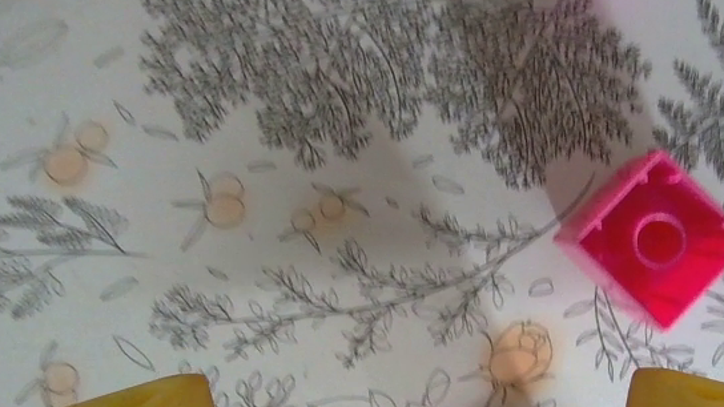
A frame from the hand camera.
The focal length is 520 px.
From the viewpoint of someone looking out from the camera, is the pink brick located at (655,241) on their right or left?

right

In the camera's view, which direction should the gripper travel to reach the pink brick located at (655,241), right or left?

right

